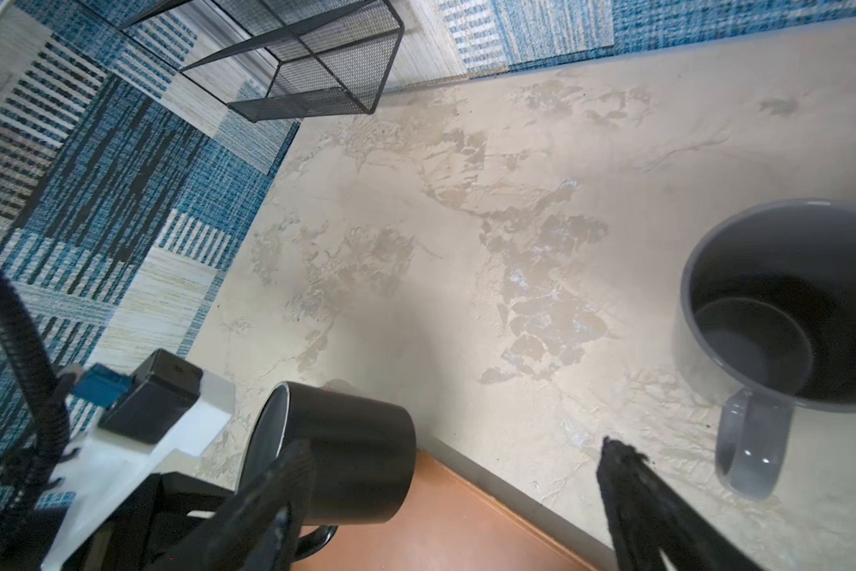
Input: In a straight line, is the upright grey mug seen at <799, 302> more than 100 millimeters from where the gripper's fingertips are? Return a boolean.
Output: true
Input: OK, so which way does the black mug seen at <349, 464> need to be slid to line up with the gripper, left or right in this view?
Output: right
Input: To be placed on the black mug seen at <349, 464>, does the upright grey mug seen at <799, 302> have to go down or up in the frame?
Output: down
